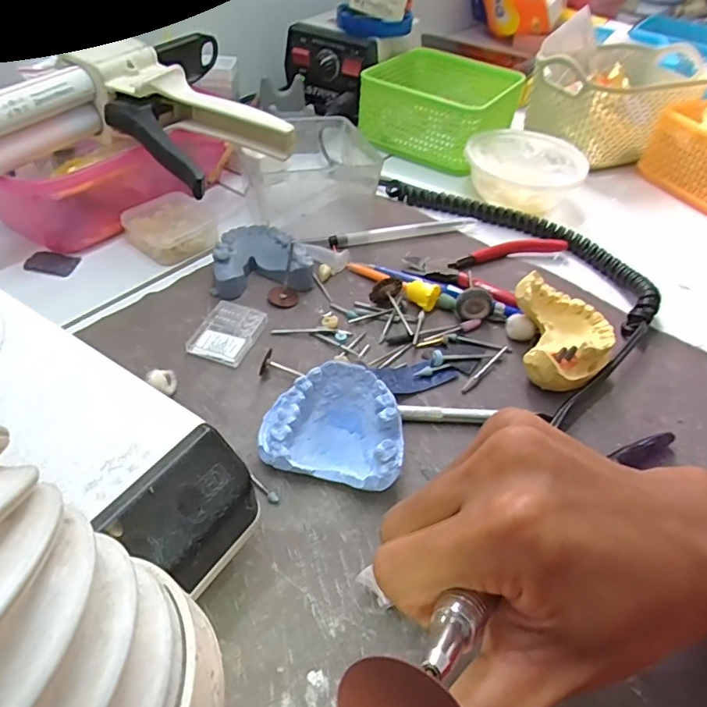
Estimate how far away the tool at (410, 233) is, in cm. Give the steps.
Edge pixels: (329, 243), (475, 221)
Actual size across the view ≈ 11.9 cm
Apparent size = sqrt((475 - 329)^2 + (243 - 221)^2) = 148 px
Focal length ≈ 530 px
Depth = focal length * actual size / apparent size = 530 * 11.9 / 148 = 42.6 cm
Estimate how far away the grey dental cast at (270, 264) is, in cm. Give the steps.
Edge pixels: (212, 263), (313, 263)
Actual size across the view ≈ 7.1 cm
Apparent size = 313 - 212 = 101 px
Depth = focal length * actual size / apparent size = 530 * 7.1 / 101 = 37.3 cm
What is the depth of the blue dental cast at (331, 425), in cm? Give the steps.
Edge pixels: (258, 431), (403, 432)
Actual size across the view ≈ 7.3 cm
Apparent size = sqrt((403 - 258)^2 + (432 - 431)^2) = 145 px
Depth = focal length * actual size / apparent size = 530 * 7.3 / 145 = 26.7 cm
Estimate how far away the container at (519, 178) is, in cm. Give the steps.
Edge pixels: (464, 147), (585, 179)
Actual size across the view ≈ 11.1 cm
Apparent size = sqrt((585 - 464)^2 + (179 - 147)^2) = 125 px
Depth = focal length * actual size / apparent size = 530 * 11.1 / 125 = 47.1 cm
